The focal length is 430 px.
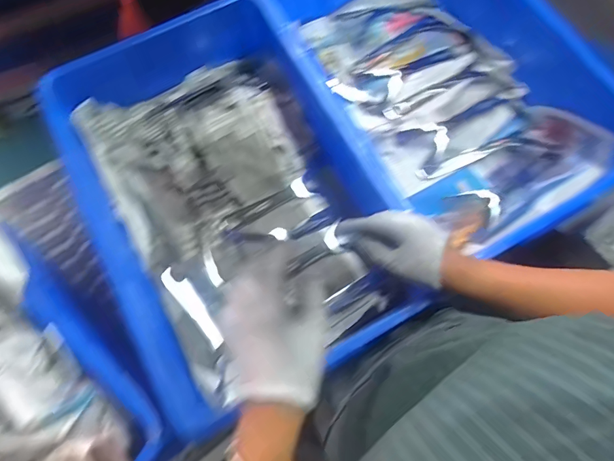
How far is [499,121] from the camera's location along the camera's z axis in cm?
70.2

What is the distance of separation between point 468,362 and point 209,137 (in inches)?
19.12

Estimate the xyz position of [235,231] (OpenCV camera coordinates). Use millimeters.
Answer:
(-107, 1, 626)

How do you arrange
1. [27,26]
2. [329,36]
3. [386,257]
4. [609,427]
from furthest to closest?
[27,26]
[329,36]
[386,257]
[609,427]

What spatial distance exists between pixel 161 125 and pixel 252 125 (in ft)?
0.495

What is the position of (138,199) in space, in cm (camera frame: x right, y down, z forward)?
(-25.5, -4.8, 63.6)

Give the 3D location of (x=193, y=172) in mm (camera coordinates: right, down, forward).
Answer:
(-167, -86, 614)

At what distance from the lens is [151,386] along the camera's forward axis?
48.3 cm

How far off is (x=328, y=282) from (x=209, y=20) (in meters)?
0.457

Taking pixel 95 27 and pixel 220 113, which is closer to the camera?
pixel 220 113

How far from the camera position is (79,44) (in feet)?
4.317

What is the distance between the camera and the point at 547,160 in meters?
0.680

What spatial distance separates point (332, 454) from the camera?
0.392 metres

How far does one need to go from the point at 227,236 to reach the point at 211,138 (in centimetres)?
15.4

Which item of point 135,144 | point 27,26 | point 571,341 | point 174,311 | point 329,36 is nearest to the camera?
point 571,341

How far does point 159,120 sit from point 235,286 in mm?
291

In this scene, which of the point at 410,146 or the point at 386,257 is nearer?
the point at 386,257

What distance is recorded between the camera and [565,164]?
26.56 inches

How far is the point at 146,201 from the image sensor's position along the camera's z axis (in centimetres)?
63.5

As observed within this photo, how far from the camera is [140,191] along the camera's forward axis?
639mm

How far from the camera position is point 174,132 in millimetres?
654

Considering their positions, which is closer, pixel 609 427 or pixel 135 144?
pixel 609 427

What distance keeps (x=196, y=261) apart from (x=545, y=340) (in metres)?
0.465
